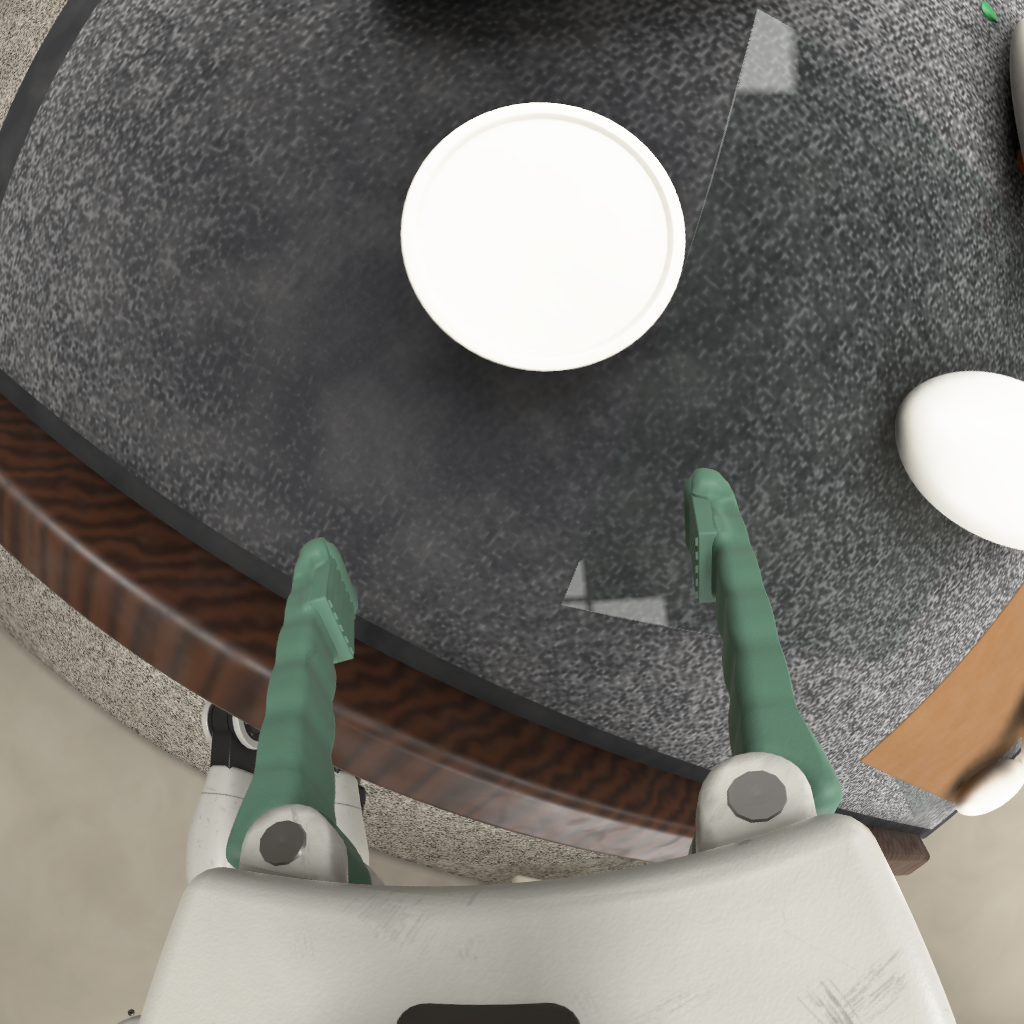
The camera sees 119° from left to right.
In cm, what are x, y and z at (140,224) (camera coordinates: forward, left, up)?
(17.8, 19.9, 15.4)

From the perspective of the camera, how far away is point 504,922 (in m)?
0.042

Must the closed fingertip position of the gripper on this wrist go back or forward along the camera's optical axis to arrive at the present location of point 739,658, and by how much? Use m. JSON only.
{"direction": "back", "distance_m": 0.086}

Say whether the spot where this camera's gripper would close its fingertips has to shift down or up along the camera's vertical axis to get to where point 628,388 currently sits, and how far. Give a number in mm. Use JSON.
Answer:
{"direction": "up", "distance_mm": 70}

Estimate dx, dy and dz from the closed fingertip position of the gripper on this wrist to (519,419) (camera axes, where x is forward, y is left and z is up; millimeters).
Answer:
(55, -3, 55)

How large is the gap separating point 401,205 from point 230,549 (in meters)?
0.213

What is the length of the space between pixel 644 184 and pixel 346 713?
28.3 cm

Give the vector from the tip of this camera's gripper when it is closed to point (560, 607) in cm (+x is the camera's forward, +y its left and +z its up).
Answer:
(10.1, -2.8, -4.4)

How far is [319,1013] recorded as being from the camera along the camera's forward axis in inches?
1.22

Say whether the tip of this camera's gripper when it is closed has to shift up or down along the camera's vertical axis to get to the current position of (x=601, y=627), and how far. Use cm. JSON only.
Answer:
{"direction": "down", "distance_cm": 5.8}

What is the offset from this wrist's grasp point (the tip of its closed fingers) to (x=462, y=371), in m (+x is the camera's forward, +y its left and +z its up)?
(0.045, 0.023, 0.076)

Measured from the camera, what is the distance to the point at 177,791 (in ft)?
4.686

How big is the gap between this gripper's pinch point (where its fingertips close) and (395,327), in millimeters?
116

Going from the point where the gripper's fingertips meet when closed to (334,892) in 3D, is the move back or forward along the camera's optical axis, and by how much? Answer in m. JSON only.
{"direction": "back", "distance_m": 0.129}

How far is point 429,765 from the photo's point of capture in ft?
0.837

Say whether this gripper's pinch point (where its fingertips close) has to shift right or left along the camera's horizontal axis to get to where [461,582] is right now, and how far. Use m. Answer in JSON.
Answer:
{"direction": "left", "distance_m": 0.028}

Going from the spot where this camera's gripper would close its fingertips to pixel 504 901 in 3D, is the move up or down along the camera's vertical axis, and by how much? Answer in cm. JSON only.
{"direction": "down", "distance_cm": 3.4}

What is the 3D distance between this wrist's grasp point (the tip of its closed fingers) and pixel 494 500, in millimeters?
75

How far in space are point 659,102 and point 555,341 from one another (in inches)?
5.44

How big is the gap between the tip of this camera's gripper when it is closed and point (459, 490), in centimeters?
7.8
